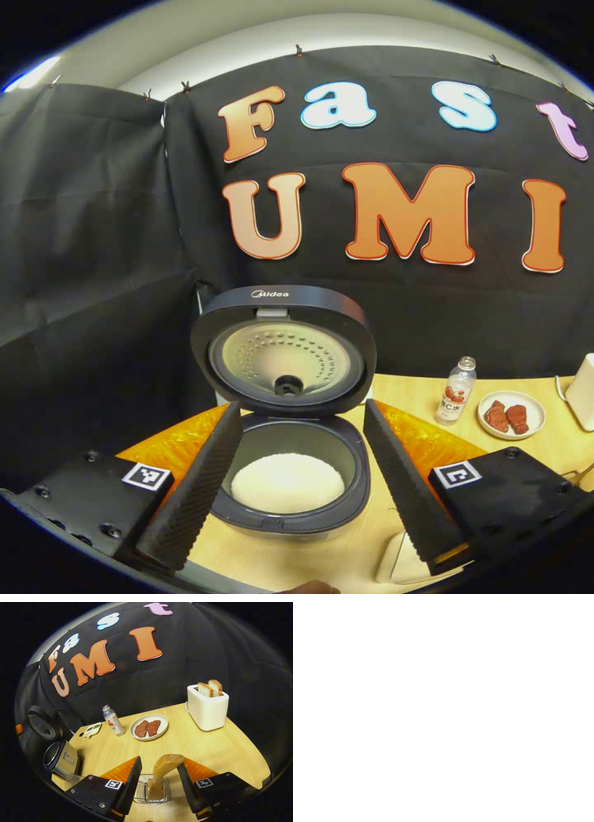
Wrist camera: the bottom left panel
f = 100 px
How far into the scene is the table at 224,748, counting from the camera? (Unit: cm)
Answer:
23.5
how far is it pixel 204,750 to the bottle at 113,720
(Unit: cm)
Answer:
42.4
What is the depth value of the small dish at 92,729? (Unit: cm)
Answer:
66.8
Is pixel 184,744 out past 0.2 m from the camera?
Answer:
Yes.
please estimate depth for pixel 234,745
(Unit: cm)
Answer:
21.8
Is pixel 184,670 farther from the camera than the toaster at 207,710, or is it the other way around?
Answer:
pixel 184,670
